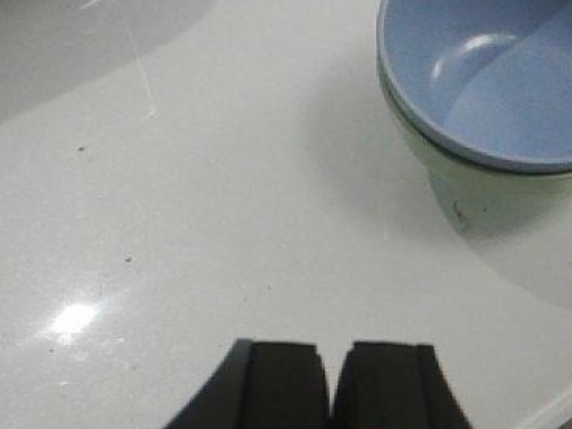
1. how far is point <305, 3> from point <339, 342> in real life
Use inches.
8.5
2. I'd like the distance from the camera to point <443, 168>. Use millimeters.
323
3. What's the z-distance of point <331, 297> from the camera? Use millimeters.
352
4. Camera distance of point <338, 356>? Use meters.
0.337
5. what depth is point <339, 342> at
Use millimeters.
340
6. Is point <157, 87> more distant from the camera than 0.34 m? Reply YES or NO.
YES
